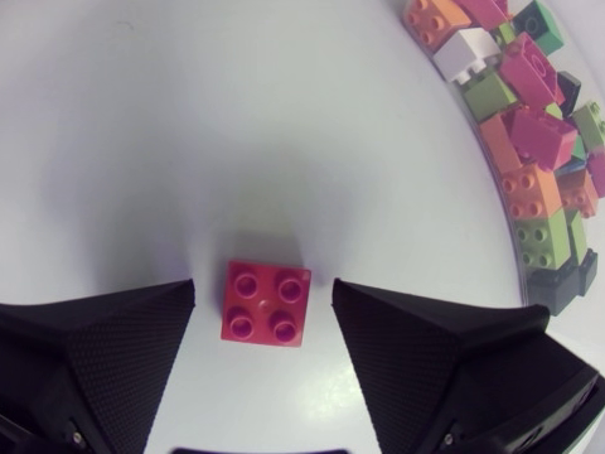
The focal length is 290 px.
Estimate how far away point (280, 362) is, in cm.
11.9
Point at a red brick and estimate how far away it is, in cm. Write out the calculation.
Location: (267, 303)
Endpoints: (223, 299), (307, 309)
Apparent size = √((307 − 223)² + (309 − 299)²) = 85 px
True size ≈ 3.2 cm
Depth = focal length × true size / apparent size = 290 × 3.2 / 85 = 10.9 cm
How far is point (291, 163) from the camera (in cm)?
12.9
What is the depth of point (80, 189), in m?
0.12
